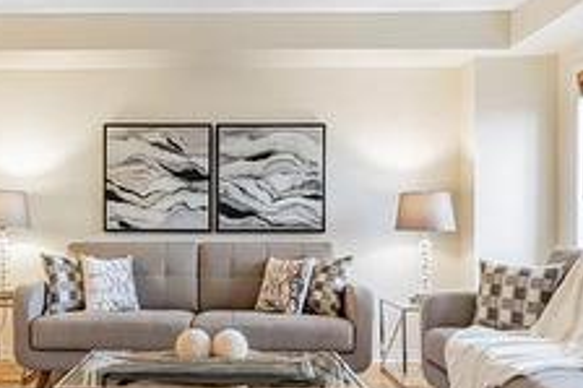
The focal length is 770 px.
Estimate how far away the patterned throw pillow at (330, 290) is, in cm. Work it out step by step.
Edges: (332, 257), (323, 316)
Real span ≈ 37.2 cm
Apparent span = √((332 - 323)² + (316 - 257)²) = 60 px
Depth = focal length · real span / apparent span = 770 · 37.2 / 60 = 477.4 cm
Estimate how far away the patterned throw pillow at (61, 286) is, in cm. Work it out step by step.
Edges: (59, 253), (66, 312)
Real span ≈ 37.0 cm
Apparent span = √((66 - 59)² + (312 - 253)²) = 59 px
Depth = focal length · real span / apparent span = 770 · 37.0 / 59 = 482.9 cm
